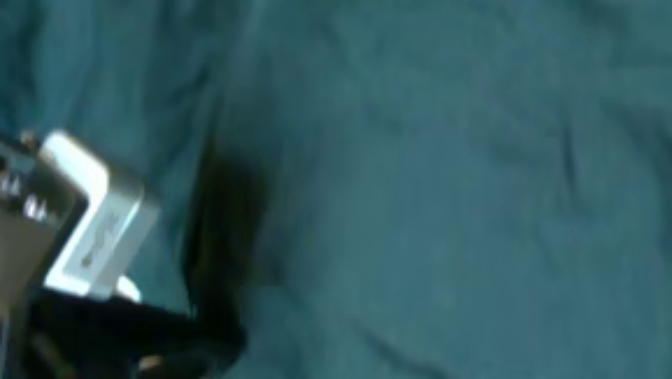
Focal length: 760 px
Comparing pixel column 496, row 208 and pixel column 619, row 168, the smaller distance from the camera belongs to pixel column 619, row 168.
Comparing pixel column 324, row 373 and pixel column 17, row 166, the smaller distance from the camera belongs to pixel column 17, row 166.
Comparing pixel column 1, row 70 and pixel column 524, row 75, the smaller distance from the camera belongs to pixel column 524, row 75.
In camera coordinates, pixel column 524, row 333 has a depth of 0.248 m.
